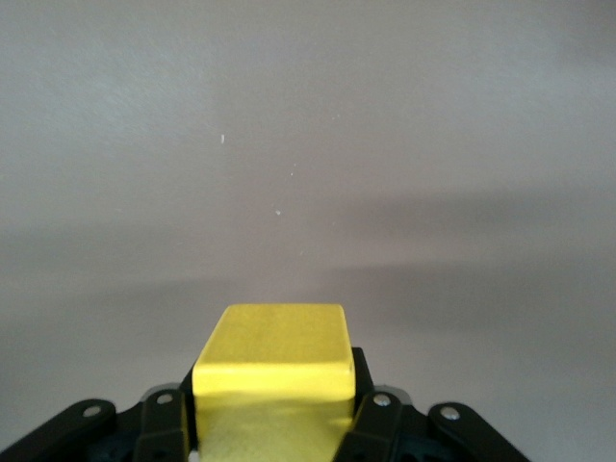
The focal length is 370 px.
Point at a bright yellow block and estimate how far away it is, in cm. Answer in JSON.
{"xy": [274, 370], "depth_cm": 11.4}
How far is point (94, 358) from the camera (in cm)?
30.9
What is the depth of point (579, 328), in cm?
30.0
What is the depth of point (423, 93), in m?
0.260
